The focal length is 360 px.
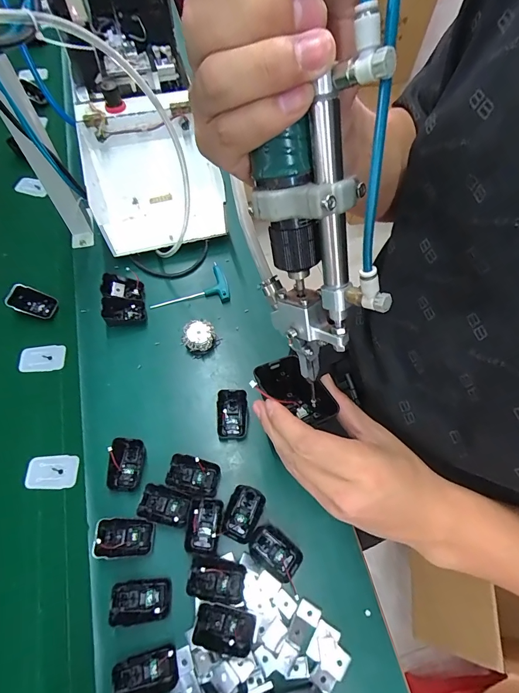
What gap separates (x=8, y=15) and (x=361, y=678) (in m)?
0.734

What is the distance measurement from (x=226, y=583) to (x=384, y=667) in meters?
0.213

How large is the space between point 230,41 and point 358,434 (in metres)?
0.231

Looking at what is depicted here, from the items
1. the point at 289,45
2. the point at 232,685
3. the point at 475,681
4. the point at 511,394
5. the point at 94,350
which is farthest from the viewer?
the point at 475,681

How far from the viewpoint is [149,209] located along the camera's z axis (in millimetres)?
718

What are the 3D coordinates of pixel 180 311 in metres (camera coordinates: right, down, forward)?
(-0.140, -0.061, 0.635)

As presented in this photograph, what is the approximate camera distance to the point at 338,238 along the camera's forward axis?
0.568 feet

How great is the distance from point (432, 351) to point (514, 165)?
5.10 inches

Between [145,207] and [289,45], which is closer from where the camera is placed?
[289,45]

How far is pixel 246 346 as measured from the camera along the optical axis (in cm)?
61.1

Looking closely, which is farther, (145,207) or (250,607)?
(145,207)

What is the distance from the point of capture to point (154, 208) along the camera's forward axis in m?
0.724

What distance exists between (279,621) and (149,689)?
0.525 feet

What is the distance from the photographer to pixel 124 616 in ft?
1.408

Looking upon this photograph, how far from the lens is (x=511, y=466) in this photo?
228mm

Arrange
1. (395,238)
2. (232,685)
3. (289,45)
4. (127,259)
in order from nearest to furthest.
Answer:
(289,45) → (395,238) → (232,685) → (127,259)

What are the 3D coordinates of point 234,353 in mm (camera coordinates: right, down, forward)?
(-42, 12, 603)

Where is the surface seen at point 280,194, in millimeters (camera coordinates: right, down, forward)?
(10, -69, 165)

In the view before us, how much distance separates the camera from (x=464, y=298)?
0.804ft

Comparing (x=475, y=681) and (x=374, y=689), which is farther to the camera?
(x=475, y=681)

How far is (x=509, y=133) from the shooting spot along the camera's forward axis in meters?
0.189

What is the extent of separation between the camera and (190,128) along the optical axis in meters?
0.667

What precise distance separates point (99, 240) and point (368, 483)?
0.680 m
